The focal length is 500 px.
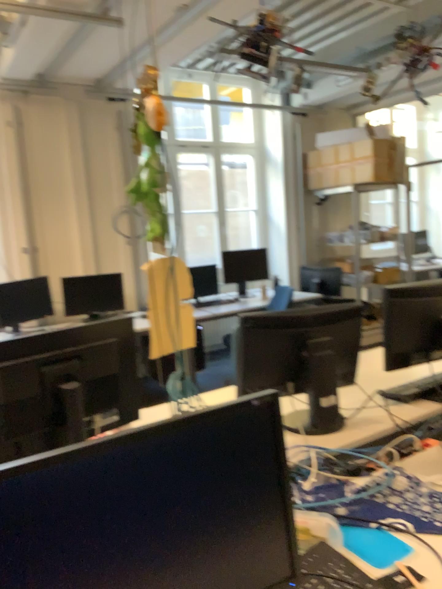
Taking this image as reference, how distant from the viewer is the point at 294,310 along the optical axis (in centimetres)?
191

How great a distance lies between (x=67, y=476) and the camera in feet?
2.40

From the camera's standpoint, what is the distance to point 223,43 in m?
3.51

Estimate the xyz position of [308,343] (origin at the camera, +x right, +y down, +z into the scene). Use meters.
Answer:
(0.32, 0.19, 1.84)

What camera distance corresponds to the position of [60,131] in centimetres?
460

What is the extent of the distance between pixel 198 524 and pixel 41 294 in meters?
3.82

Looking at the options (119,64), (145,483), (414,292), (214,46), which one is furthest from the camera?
(119,64)

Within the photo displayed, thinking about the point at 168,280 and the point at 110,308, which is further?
the point at 110,308

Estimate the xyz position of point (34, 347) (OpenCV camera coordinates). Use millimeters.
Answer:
(-523, 153, 1384)

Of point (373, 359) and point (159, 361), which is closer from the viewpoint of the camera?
point (159, 361)

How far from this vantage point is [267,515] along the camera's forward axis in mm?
909

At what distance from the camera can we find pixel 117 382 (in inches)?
62.7

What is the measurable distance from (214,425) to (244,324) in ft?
3.20

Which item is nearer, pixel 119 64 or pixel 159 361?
pixel 159 361

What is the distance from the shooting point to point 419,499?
1320 mm

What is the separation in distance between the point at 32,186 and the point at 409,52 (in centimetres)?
353

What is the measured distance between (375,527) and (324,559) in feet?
0.65

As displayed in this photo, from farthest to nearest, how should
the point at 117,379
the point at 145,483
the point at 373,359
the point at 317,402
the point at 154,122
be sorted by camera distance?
the point at 373,359
the point at 317,402
the point at 117,379
the point at 154,122
the point at 145,483

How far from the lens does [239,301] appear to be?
4.74 meters

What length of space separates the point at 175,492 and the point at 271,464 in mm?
197

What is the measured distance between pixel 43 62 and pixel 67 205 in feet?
4.30

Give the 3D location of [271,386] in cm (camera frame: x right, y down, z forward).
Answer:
(19, 36, 189)

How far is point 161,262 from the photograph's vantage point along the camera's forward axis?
4.79 ft
